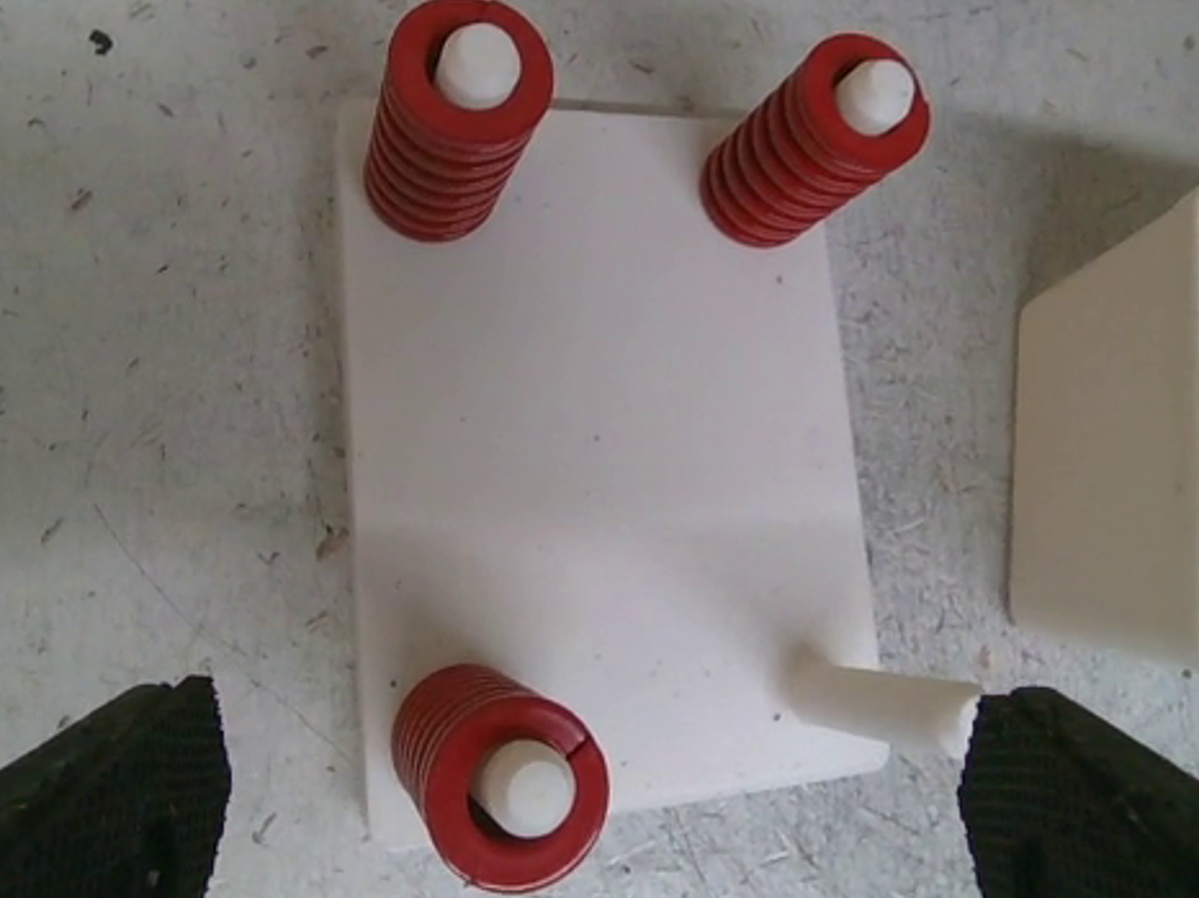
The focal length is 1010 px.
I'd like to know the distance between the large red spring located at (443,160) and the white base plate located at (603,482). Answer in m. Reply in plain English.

The real-world distance between the large red spring located at (443,160) and the white base plate located at (603,482) is approximately 0.080 m.

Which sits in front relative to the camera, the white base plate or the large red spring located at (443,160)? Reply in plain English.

When the white base plate and the large red spring located at (443,160) are compared by distance to the camera, the closer is the large red spring.

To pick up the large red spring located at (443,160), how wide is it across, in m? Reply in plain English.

Edge to edge, the large red spring located at (443,160) spans 0.028 m.

